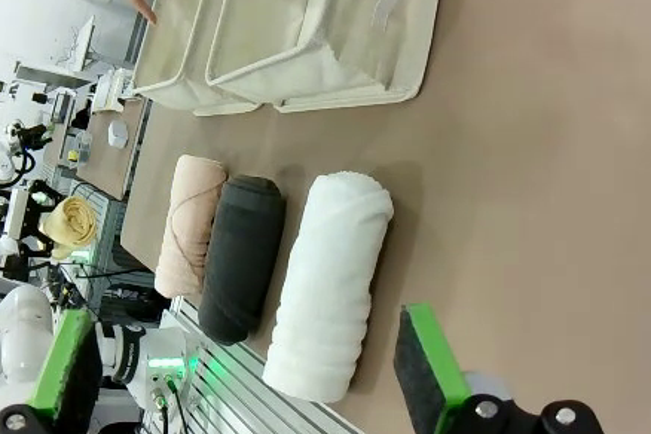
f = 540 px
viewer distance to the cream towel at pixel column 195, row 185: 80.1 centimetres
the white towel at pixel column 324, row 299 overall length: 21.1 centimetres
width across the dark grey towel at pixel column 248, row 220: 7.9 centimetres
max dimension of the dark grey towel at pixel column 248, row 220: 20.9 centimetres
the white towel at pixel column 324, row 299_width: 8.0 centimetres
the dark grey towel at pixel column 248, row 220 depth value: 63.2 centimetres
